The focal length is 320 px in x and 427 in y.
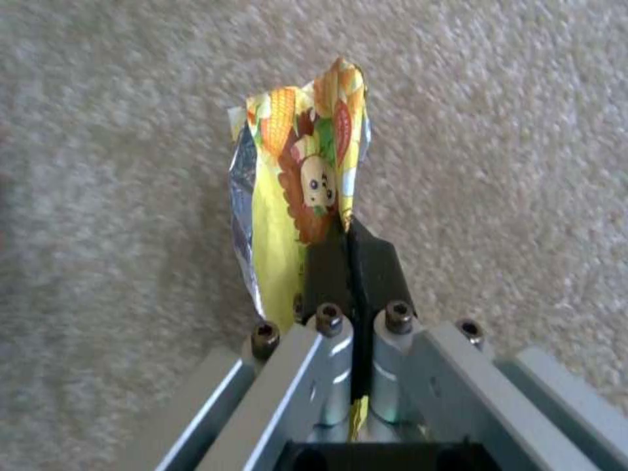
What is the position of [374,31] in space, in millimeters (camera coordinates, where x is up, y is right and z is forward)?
(74, 30, 156)

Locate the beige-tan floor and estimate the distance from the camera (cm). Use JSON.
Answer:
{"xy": [491, 131], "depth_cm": 14.2}

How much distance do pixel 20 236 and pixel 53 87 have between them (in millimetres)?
61

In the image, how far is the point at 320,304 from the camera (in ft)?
0.33

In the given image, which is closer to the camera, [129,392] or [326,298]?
[326,298]

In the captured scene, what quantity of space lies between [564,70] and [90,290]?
0.760 feet

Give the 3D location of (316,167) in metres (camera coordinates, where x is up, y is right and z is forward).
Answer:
(0.020, 0.001, 0.131)

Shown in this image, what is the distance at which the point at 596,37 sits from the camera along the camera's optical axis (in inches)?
5.63

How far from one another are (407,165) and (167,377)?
5.06 inches

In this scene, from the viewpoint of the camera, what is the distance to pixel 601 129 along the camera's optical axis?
13.7 centimetres

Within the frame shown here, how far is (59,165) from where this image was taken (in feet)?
0.53

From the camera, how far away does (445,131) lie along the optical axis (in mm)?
144

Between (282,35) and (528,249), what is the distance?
13.6 cm

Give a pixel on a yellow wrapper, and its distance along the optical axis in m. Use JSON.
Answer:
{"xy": [297, 177], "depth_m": 0.131}

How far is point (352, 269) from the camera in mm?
114

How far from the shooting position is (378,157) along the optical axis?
0.15 meters

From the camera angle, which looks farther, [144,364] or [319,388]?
[144,364]

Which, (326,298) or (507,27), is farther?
(507,27)

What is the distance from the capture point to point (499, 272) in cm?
13.1
